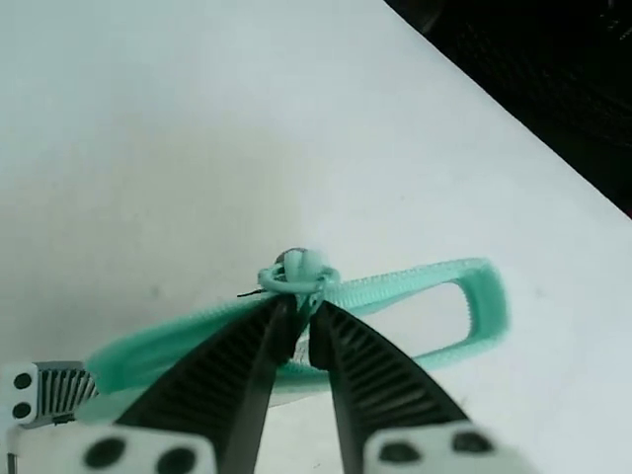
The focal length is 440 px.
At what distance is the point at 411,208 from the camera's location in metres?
0.358

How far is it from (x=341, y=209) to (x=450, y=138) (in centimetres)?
11.7

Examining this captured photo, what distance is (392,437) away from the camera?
0.254 feet

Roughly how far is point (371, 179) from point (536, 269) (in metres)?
0.157

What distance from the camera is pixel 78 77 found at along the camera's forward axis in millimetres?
323

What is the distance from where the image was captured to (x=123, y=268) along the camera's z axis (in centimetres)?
30.5

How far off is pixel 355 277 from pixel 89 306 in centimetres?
18.5

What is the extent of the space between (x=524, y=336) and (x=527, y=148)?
16.1 cm

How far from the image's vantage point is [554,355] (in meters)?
0.360

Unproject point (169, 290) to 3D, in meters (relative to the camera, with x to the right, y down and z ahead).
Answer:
(-0.108, 0.037, 0.309)

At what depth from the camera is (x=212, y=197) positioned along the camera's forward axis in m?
0.328

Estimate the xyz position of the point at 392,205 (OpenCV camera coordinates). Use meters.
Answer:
(0.054, -0.025, 0.356)

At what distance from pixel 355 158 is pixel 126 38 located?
0.641ft

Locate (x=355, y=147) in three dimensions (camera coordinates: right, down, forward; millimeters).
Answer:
(24, -72, 359)

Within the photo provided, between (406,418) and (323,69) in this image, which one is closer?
(406,418)

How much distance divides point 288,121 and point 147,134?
0.105 metres

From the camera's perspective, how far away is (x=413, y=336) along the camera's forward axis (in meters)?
0.343

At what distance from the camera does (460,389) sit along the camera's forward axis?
0.339 m

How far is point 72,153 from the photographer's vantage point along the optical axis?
313 mm

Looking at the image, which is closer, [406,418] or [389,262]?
[406,418]
